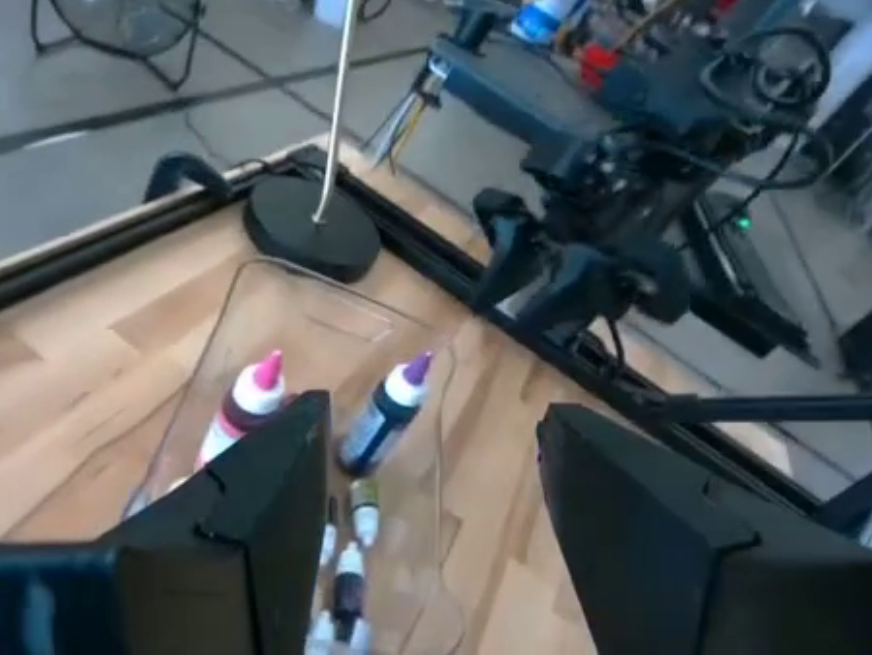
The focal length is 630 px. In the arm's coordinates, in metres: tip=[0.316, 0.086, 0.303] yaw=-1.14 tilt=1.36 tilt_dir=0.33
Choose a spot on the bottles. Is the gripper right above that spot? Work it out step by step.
Bottles: pixel (252, 394)
Where the gripper would land: below the image
Error right in the image ~ -0.008 m
Error up in the image ~ 0.196 m
Image right, in the arm's axes = (cos(yaw), sin(yaw)) = (cos(-1.14), sin(-1.14)) = (0.418, -0.909)
Image up, in the arm's axes = (-sin(yaw), cos(yaw)) = (0.909, 0.418)
Move = error right * image right + error up * image up = -0.008 * (0.418, -0.909) + 0.196 * (0.909, 0.418) = (0.175, 0.089) m
Goal = tip + move = (0.316, 0.086) + (0.175, 0.089) = (0.491, 0.175) m
Length of the move = sqrt(0.175**2 + 0.089**2) = 0.196 m
Lined up (within 0.02 m)? 0.196 >= 0.02, so no
